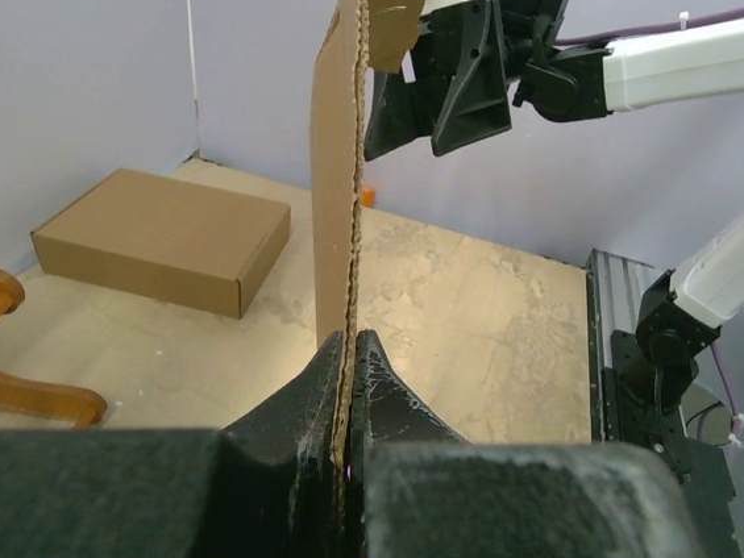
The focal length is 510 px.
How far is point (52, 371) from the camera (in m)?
0.52
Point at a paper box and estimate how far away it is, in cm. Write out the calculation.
Location: (181, 242)
Edge pixels: (60, 214), (272, 263)
Span in the image = sqrt((272 - 60)**2 + (263 - 214)**2) = 218 px
True span ~ 27.0 cm
Distance = focal length * true span / span in the image = 510 * 27.0 / 218 = 63.2 cm
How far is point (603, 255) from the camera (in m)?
0.84
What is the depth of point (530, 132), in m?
0.78
